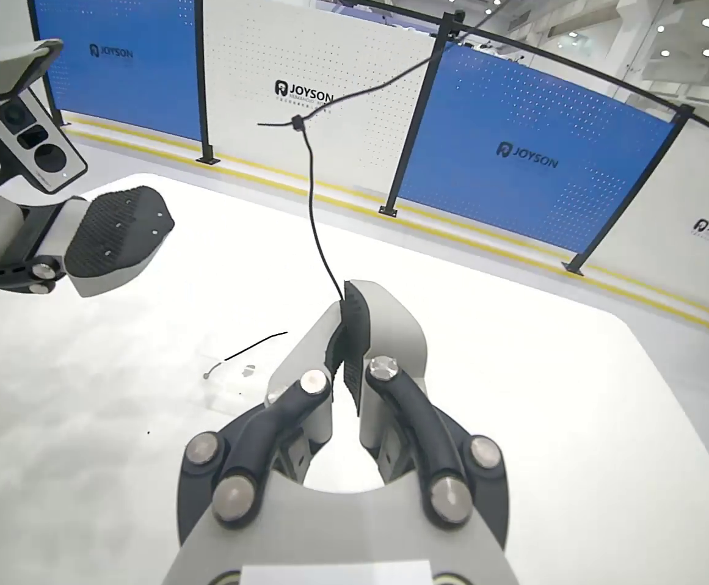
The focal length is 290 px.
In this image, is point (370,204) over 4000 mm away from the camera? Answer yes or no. no
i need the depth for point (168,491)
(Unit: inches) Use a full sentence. The distance from the camera to point (168,491) is 8.2 in.
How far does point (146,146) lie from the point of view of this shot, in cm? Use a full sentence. Relative to the camera, point (146,146) sits at a depth of 234.1 cm.
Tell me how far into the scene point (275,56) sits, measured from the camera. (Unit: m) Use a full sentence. Relative to the camera, point (275,56) sits at a depth of 1.729 m.
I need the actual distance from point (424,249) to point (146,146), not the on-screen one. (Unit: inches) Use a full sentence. The segment joining point (424,249) and point (146,146) has a length of 95.3 in.
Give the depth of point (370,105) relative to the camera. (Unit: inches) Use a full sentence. The estimated depth of point (370,105) from the camera is 69.4 in.
